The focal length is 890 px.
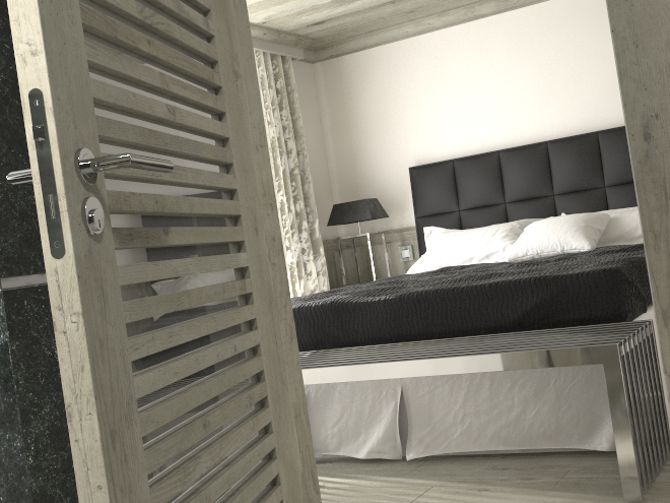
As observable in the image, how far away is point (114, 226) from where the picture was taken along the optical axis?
1625 mm

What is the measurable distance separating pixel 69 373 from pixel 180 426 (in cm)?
39

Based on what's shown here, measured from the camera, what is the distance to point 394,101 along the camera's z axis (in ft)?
24.3

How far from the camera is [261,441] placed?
2.19 m

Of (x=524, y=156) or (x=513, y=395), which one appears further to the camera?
(x=524, y=156)

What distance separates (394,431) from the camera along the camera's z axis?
4218mm

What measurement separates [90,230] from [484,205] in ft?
18.6

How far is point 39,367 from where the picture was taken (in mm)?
2099

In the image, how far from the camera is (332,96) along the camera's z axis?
25.3 feet

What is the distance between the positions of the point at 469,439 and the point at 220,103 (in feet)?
7.68

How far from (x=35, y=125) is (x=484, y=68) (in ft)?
19.4

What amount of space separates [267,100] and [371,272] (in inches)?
68.7

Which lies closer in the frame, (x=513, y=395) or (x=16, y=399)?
(x=16, y=399)

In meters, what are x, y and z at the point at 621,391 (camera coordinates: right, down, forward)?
(1.01, 0.49, 3.06)

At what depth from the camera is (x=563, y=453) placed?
12.6ft

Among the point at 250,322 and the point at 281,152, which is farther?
the point at 281,152

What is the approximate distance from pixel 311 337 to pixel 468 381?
87cm

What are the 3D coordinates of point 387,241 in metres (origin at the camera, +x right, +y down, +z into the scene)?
(0.45, -0.09, 7.55)

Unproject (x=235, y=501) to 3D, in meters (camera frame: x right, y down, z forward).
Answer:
(-0.21, 0.54, 1.95)

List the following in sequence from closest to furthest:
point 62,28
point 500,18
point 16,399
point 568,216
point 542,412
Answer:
point 62,28, point 16,399, point 542,412, point 568,216, point 500,18

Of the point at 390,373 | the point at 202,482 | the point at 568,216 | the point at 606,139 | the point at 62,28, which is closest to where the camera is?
the point at 62,28

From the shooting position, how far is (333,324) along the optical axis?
443cm

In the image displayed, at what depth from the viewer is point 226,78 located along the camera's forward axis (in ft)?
7.61
